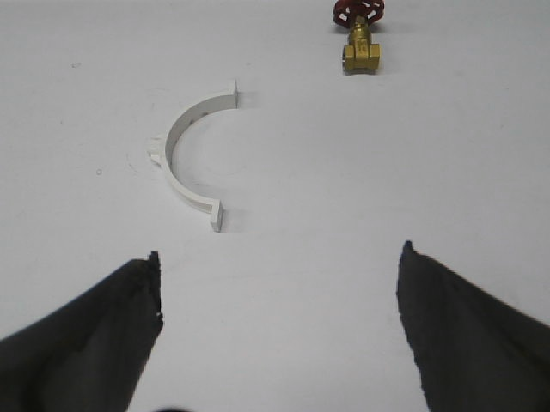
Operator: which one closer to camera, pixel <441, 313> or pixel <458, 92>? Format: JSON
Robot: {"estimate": "pixel <441, 313>"}
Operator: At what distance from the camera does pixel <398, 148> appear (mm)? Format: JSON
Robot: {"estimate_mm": 388}
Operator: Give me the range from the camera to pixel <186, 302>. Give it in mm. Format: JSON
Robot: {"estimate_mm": 330}
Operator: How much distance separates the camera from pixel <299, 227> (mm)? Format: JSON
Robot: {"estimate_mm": 355}
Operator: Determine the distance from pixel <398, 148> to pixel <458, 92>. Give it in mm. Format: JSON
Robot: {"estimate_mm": 92}
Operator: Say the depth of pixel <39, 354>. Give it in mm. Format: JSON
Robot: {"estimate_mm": 68}
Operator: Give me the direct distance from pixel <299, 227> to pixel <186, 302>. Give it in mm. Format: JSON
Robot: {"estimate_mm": 108}
